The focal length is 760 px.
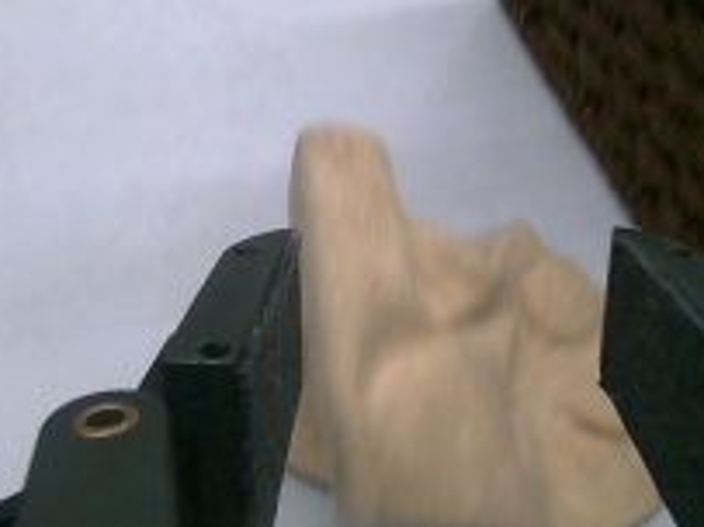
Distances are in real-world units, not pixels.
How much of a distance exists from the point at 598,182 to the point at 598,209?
0.011 metres

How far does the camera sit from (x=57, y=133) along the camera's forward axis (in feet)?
0.758

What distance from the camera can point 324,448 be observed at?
167 millimetres

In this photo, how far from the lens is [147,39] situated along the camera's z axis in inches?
10.17

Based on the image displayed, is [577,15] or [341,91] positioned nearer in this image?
[577,15]

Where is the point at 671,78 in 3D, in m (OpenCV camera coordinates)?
(0.080, -0.046, 0.184)

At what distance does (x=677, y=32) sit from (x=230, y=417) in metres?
0.156

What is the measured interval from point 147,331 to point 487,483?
3.62 inches

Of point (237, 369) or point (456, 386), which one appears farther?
point (456, 386)

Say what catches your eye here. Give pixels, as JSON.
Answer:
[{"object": "tan sock", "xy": [459, 365]}]

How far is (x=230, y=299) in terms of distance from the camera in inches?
3.31

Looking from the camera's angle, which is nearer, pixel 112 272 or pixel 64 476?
pixel 64 476

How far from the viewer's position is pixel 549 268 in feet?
0.649

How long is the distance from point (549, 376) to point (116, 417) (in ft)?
0.426

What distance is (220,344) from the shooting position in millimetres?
75

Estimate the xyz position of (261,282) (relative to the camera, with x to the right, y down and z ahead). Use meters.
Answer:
(-0.010, 0.002, 0.089)

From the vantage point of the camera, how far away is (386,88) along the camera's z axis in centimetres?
24.5

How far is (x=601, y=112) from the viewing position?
0.217 m
